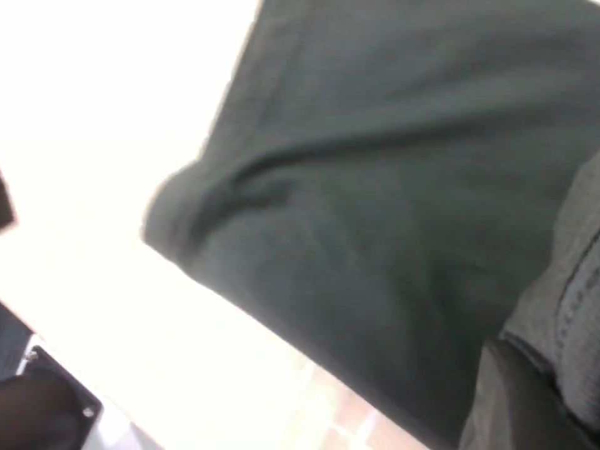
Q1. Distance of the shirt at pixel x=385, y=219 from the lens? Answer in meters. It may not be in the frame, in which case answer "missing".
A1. The shirt at pixel x=385, y=219 sits 0.321 meters from the camera.

